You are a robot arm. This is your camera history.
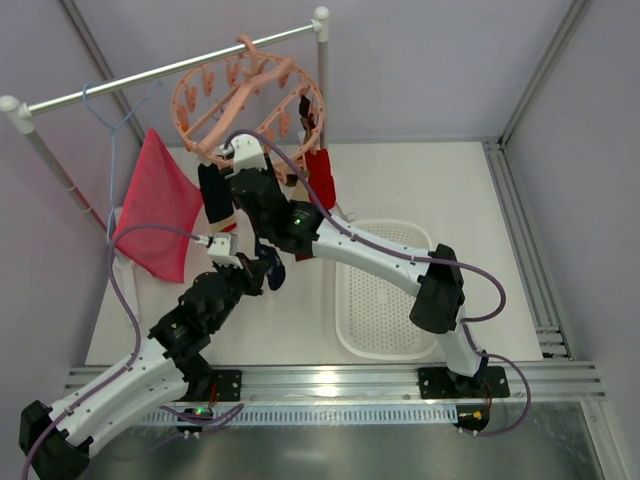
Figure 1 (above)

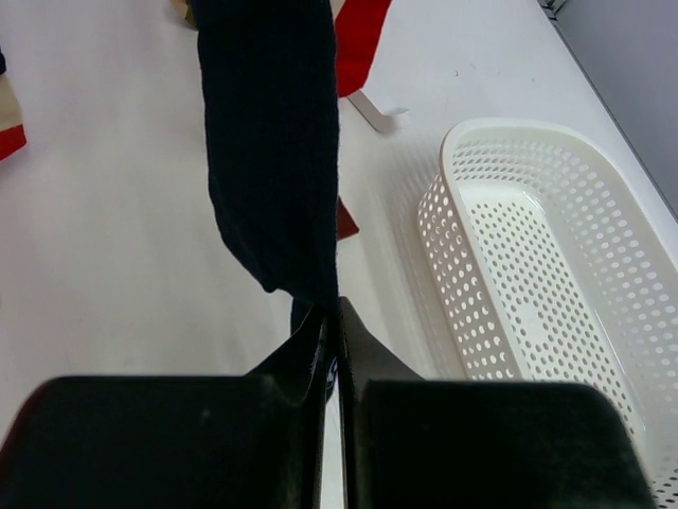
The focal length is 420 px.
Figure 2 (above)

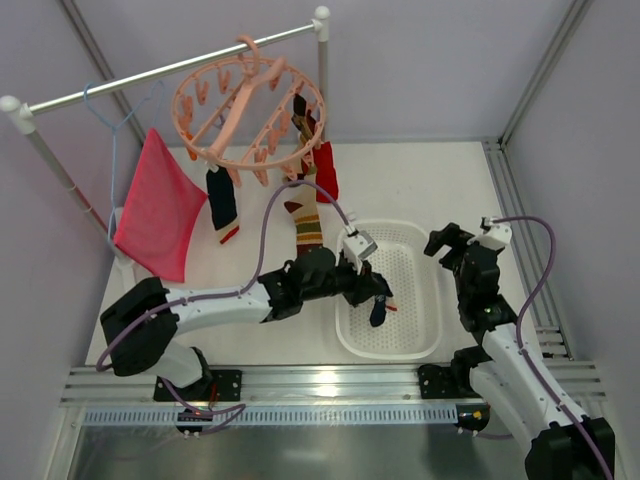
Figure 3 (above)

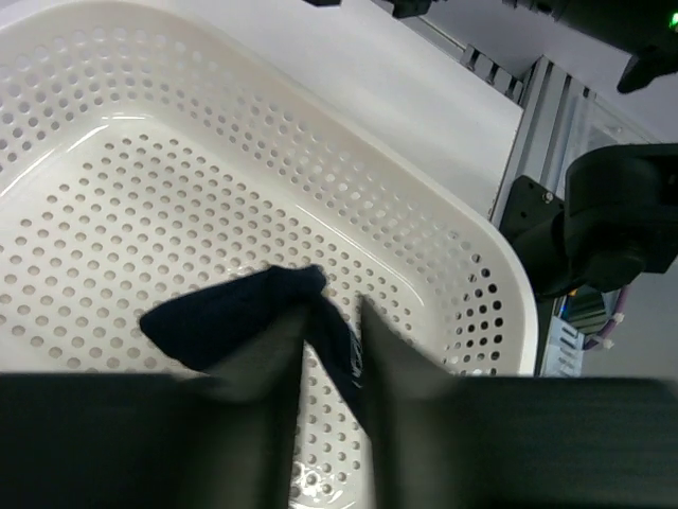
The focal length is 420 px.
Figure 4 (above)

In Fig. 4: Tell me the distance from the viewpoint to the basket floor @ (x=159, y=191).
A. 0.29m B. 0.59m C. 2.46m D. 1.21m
A
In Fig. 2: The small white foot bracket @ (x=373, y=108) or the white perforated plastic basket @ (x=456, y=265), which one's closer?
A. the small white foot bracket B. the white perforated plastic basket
B
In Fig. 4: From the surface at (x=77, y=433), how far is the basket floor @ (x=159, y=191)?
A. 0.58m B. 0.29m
B
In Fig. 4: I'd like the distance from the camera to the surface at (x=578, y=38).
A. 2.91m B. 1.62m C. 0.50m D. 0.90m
C
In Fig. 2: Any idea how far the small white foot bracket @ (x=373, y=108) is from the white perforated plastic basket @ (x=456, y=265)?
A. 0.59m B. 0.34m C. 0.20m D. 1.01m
C
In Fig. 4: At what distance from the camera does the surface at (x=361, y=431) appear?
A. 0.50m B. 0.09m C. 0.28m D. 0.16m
C
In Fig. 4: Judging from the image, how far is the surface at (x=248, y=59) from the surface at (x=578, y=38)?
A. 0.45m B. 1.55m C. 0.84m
A
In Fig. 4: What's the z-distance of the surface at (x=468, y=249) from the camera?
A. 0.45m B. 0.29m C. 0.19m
B
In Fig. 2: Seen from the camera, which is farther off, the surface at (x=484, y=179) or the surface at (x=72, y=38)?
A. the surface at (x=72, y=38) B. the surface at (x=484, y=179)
B
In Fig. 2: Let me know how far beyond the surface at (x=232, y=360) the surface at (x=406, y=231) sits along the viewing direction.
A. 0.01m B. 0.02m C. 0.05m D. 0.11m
D
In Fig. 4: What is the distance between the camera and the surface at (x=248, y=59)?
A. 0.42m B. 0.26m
B
